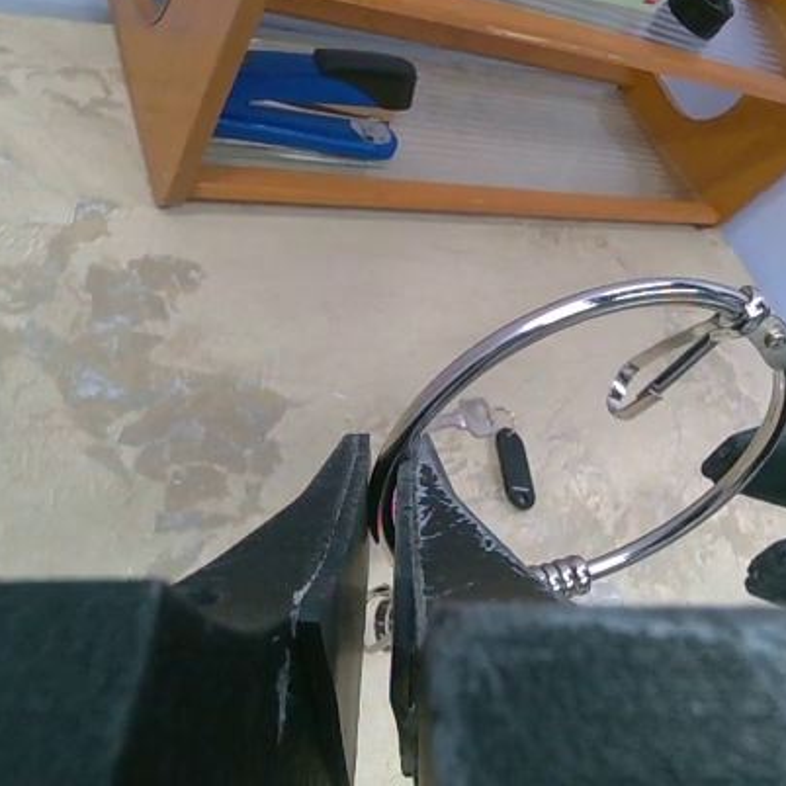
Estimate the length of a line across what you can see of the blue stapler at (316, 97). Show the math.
Actual span ≈ 6.0 cm
Endpoints: (308, 149), (324, 48)
Span in pixels = √((324 - 308)² + (149 - 48)²) = 102 px
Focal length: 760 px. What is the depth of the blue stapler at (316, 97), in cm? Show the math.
Depth = focal length · actual span / span in pixels = 760 · 6.0 / 102 = 44.7 cm
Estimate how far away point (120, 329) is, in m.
0.361
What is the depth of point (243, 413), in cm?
37.0
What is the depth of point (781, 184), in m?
0.689
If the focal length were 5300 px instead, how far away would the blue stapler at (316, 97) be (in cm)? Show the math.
Depth = focal length · actual span / span in pixels = 5300 · 6.0 / 102 = 311.8 cm
